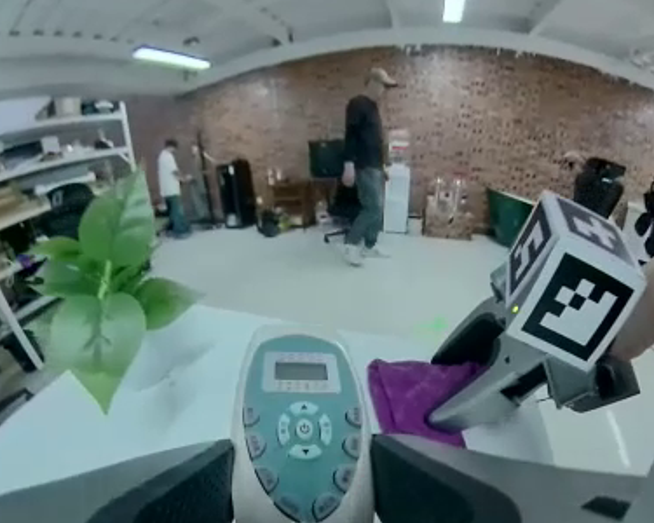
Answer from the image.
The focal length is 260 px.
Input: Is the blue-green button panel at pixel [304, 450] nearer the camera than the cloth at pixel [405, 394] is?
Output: Yes.
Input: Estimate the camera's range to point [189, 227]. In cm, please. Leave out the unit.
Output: 391
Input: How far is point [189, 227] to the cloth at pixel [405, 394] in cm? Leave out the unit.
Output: 437
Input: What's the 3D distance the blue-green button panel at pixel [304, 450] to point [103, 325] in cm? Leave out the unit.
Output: 16
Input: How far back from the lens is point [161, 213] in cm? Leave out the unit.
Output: 402
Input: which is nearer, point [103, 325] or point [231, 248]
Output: point [103, 325]
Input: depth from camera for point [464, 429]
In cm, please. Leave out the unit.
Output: 18
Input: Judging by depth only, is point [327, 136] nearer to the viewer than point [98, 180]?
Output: No.
